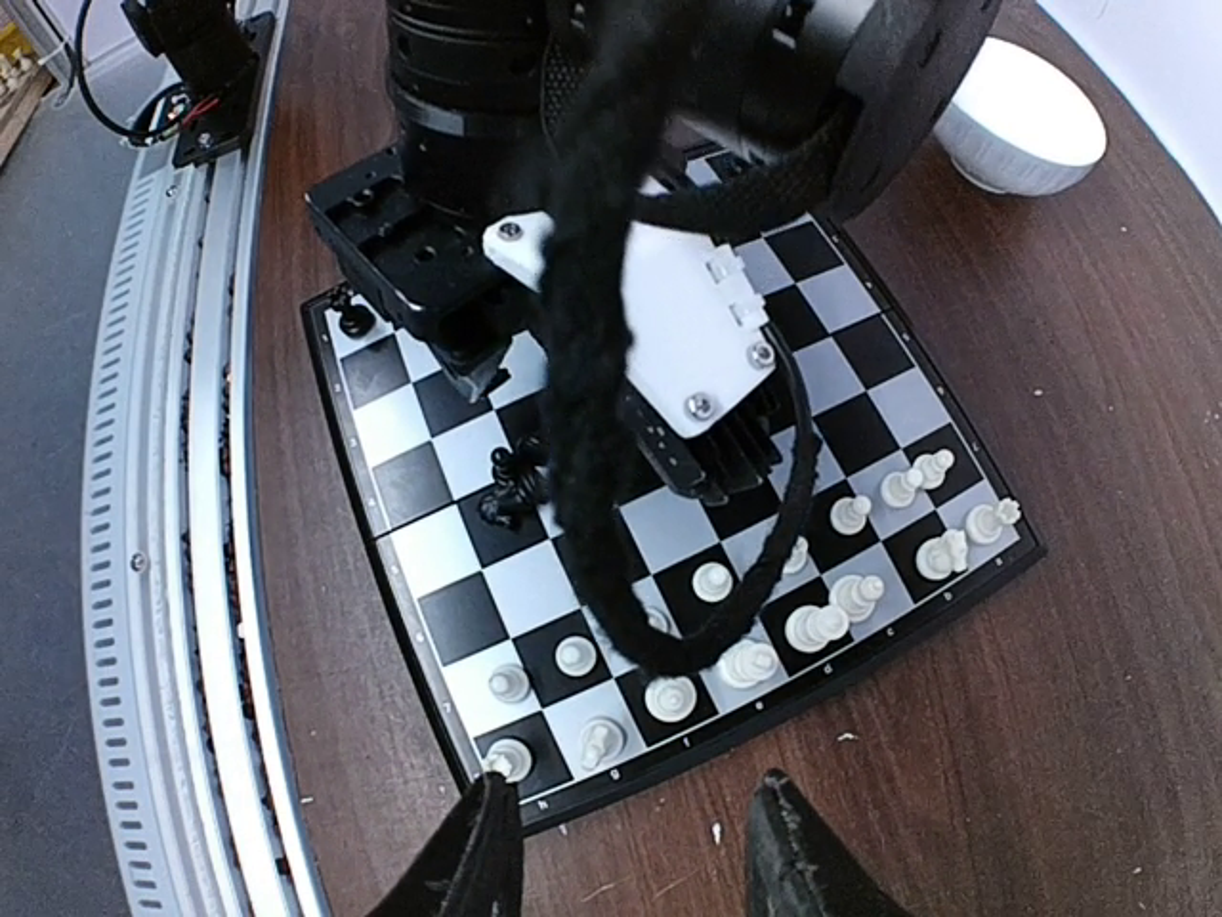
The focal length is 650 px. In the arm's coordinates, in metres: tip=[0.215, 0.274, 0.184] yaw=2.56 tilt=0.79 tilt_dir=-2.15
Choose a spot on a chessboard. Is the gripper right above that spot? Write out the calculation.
Chessboard: at (482, 600)
Spot straight below the gripper: (634, 740)
Offset right in the image ≈ -0.062 m
Offset up in the image ≈ 0.058 m
Image right, in the arm's axes = (cos(yaw), sin(yaw)) = (cos(2.56), sin(2.56)) = (-0.836, 0.549)
Image up, in the arm's axes = (-sin(yaw), cos(yaw)) = (-0.549, -0.836)
Move = offset right × image right + offset up × image up = -0.062 × (-0.836, 0.549) + 0.058 × (-0.549, -0.836) = (0.020, -0.083) m
Goal = tip + move = (0.215, 0.274) + (0.020, -0.083) = (0.235, 0.191) m
Distance to move = √(0.020² + (-0.083)²) = 0.085 m
Lined up (within 0.02 m)? 0.085 ≥ 0.02, so no
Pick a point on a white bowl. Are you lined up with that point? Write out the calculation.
White bowl: at (1020, 128)
Spot straight below the gripper: (634, 740)
Offset right in the image ≈ 0.264 m
Offset up in the image ≈ 0.336 m
Image right, in the arm's axes = (cos(yaw), sin(yaw)) = (cos(2.56), sin(2.56)) = (-0.836, 0.549)
Image up, in the arm's axes = (-sin(yaw), cos(yaw)) = (-0.549, -0.836)
Move = offset right × image right + offset up × image up = 0.264 × (-0.836, 0.549) + 0.336 × (-0.549, -0.836) = (-0.405, -0.136) m
Goal = tip + move = (0.215, 0.274) + (-0.405, -0.136) = (-0.190, 0.138) m
Distance to move = √((-0.405)² + (-0.136)²) = 0.427 m
Lined up (within 0.02 m)? 0.427 ≥ 0.02, so no
